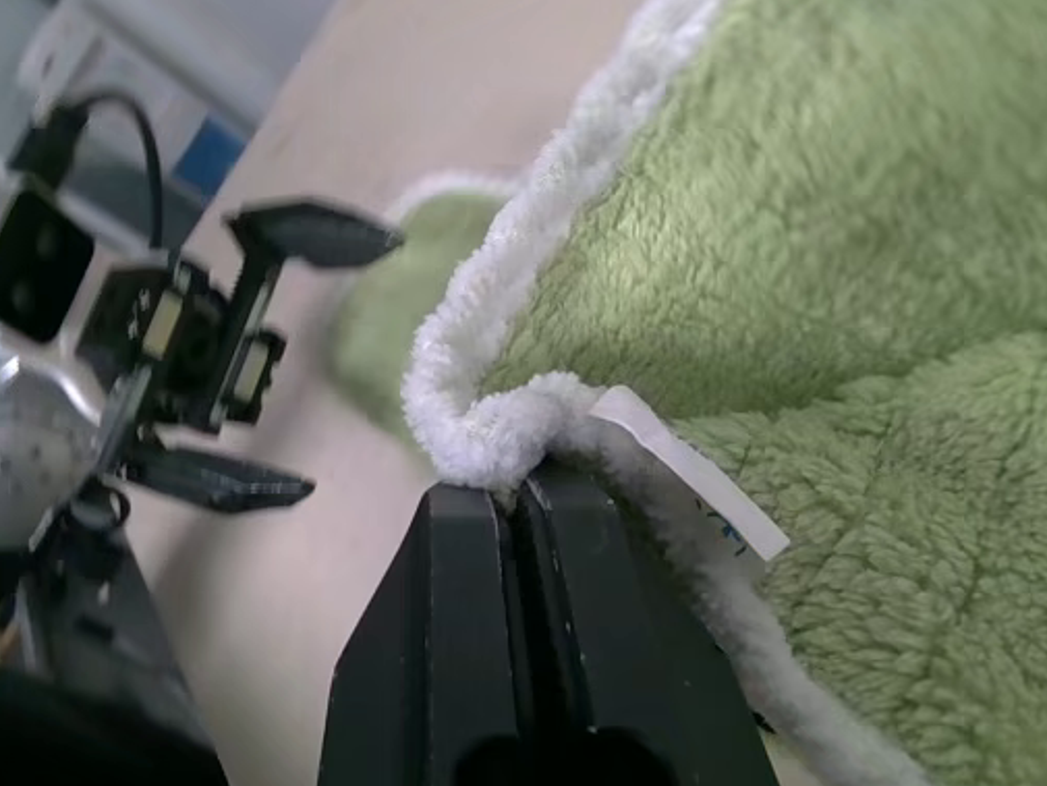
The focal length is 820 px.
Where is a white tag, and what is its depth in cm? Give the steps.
Position in the image: (620, 405)
Edge pixels: (603, 396), (784, 549)
Apparent size = √((784 − 603)² + (549 − 396)²) = 237 px
Physical size ≈ 2.3 cm
Distance from the camera = focal length × physical size ÷ apparent size = 820 × 2.3 ÷ 237 = 8.0 cm
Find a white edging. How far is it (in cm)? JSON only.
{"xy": [482, 442], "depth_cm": 8.2}
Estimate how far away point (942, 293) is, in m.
0.098
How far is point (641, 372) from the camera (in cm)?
9.6
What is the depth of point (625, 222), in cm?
9.7
